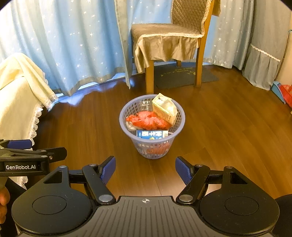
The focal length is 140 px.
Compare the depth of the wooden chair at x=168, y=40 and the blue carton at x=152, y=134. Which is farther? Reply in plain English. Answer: Of the wooden chair at x=168, y=40 and the blue carton at x=152, y=134, the more distant from the viewpoint is the wooden chair.
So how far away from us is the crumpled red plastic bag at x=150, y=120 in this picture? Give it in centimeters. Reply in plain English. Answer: The distance between the lens and the crumpled red plastic bag at x=150, y=120 is 47.9cm.
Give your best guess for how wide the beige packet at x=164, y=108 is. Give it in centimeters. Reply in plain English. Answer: The beige packet at x=164, y=108 is approximately 7.3cm in width.
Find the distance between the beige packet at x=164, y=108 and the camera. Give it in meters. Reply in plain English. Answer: The camera sees the beige packet at x=164, y=108 at a depth of 0.467m.
